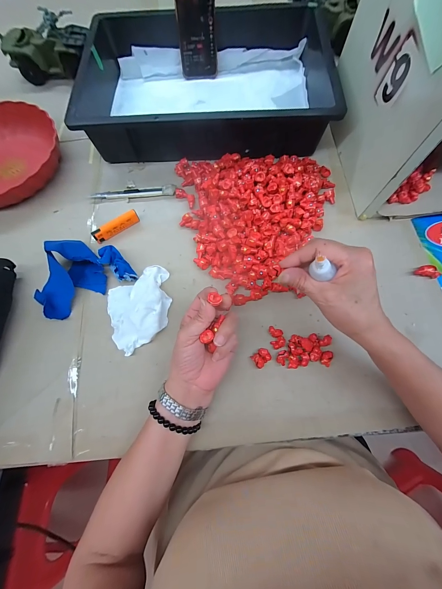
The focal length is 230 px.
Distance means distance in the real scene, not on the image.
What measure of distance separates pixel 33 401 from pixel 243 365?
11.69 inches

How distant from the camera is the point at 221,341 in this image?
27.7 centimetres

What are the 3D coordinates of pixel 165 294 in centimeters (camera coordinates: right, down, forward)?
(-8.6, 0.1, 36.1)

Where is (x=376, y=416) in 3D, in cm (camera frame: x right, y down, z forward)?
(21.1, 16.6, 31.7)

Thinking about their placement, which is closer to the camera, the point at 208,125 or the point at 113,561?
the point at 113,561

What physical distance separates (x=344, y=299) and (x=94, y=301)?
347mm

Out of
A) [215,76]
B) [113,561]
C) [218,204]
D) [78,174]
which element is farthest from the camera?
[215,76]

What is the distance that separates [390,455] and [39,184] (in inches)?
53.10

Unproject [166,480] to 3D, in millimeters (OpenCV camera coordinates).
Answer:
(-65, 224, 282)

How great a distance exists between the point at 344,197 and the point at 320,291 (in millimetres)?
295

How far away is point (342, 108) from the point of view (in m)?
0.368

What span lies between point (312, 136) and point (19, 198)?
1.745ft

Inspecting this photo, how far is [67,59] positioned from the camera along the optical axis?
20.25 inches

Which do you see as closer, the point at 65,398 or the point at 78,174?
the point at 65,398

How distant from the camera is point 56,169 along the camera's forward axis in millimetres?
443

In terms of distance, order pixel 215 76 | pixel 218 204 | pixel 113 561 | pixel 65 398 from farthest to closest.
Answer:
pixel 215 76 > pixel 218 204 > pixel 65 398 > pixel 113 561

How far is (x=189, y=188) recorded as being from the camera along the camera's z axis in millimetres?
441

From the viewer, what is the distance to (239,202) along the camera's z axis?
0.393 metres

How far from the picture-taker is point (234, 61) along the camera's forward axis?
52.1cm

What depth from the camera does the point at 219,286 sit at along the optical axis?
0.374 meters

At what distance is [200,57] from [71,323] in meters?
0.597

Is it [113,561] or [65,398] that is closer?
[113,561]

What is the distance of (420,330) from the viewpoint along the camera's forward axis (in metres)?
0.344
